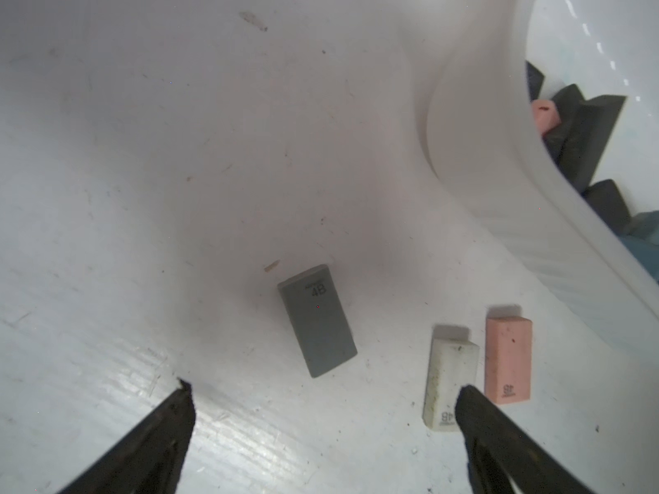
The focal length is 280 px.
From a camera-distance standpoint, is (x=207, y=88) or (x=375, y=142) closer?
(x=207, y=88)

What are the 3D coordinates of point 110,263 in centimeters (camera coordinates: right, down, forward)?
(-9.1, 0.6, 11.3)

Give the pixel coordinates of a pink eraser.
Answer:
(508, 353)

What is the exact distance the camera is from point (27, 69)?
102mm

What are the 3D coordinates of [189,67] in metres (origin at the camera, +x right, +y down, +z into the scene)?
(-0.061, -0.074, 0.119)

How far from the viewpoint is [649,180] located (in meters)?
0.203

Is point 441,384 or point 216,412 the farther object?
point 441,384

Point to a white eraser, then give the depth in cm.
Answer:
(446, 376), 15.1 cm

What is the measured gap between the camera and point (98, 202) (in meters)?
0.111

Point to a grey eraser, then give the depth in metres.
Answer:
(317, 320), 0.130 metres

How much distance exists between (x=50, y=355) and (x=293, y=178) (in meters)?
0.121

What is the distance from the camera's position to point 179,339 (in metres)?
0.122

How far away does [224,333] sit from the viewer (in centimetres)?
12.7

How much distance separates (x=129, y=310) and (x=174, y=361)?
0.028 m

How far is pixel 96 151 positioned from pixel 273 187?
72 millimetres

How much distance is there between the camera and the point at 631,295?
117mm

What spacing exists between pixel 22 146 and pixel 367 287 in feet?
0.511

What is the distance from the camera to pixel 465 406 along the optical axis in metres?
0.092

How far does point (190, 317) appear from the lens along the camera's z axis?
12.3cm
